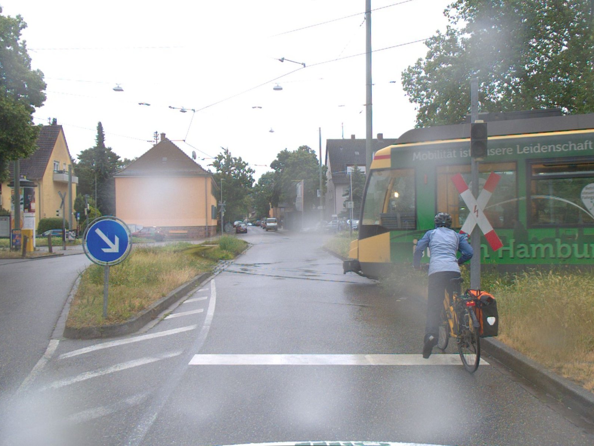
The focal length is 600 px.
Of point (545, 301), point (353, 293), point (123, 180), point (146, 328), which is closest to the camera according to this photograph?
point (545, 301)

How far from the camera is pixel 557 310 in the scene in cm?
699

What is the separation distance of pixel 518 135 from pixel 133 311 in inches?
307

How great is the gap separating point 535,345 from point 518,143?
5.90 m

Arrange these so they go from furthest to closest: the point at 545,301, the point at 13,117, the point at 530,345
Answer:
the point at 13,117 > the point at 545,301 > the point at 530,345

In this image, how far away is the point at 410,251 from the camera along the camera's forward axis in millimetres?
12484

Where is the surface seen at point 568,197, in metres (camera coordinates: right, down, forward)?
(5.07, -0.46, 11.07)

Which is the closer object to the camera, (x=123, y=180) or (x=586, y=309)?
(x=586, y=309)

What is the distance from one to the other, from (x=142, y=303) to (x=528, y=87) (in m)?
30.0

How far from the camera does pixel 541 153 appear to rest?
1134 centimetres

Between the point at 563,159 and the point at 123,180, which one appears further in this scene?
the point at 123,180

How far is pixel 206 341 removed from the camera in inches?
297

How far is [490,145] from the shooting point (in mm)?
11704

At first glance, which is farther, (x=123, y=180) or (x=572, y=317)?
(x=123, y=180)

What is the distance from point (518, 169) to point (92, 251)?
7.91 metres

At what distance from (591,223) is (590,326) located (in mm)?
4533

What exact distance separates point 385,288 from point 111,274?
19.0 feet

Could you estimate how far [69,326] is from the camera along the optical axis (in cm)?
842

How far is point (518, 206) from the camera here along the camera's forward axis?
37.8ft

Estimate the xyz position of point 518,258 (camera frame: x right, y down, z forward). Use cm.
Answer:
(428, 65, 1149)

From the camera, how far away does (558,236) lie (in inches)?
441

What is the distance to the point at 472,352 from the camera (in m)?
6.70

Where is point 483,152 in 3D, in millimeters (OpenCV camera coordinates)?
(3703, -1323, 11829)
